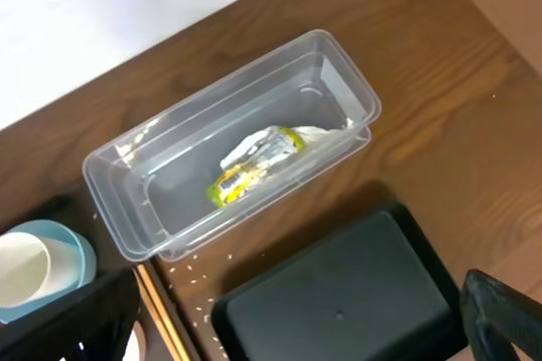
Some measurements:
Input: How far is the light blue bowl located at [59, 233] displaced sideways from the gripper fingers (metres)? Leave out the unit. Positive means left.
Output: +0.286
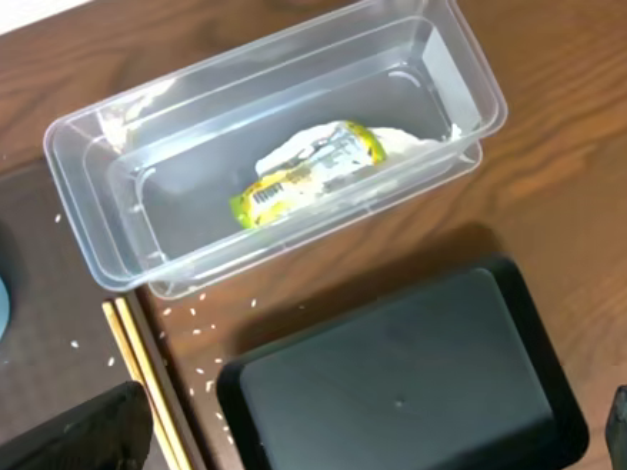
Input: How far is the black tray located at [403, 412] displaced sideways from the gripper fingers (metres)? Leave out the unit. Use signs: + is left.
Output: -0.025
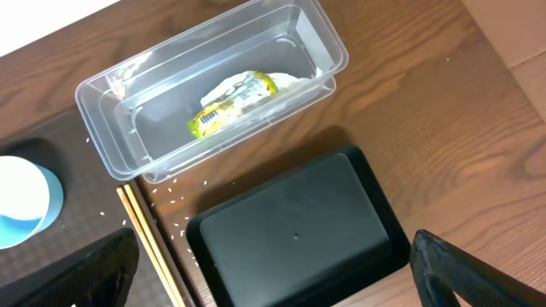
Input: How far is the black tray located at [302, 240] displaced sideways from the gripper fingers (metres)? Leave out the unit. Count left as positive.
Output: -0.045
